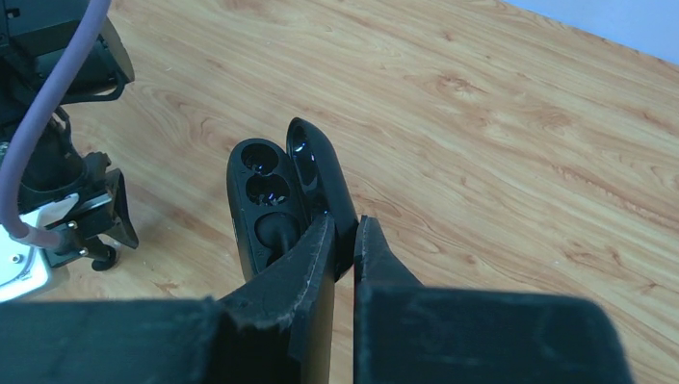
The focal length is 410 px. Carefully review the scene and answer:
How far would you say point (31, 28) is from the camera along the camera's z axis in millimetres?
251

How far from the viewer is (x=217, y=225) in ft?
1.412

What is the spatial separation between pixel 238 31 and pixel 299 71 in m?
0.106

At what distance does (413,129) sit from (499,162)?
3.90 inches

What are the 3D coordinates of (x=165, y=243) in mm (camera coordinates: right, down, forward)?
(-175, 52, 427)

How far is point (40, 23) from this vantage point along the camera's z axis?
253 millimetres

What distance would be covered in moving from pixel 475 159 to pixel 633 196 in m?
0.165

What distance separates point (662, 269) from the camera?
0.383m

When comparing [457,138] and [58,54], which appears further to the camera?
[457,138]

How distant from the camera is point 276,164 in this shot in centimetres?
15.9

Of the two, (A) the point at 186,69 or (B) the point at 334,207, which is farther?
(A) the point at 186,69

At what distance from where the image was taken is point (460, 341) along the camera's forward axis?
31mm

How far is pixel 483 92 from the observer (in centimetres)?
46.9

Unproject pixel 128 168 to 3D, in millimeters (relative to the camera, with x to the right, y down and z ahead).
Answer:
(-231, -26, 463)

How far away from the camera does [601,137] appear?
0.438 m

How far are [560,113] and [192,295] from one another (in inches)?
17.21

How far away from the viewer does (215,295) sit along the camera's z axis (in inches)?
15.90

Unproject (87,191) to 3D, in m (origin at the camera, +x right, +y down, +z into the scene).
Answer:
(-0.183, -0.001, 0.307)

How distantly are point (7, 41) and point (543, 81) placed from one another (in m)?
0.492

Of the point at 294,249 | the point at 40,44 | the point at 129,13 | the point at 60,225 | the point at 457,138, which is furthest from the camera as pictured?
the point at 129,13

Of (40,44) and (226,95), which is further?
(226,95)

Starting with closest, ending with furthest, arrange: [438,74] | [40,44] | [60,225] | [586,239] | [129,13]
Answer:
1. [40,44]
2. [60,225]
3. [586,239]
4. [438,74]
5. [129,13]

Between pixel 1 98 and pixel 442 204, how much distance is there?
0.364 meters
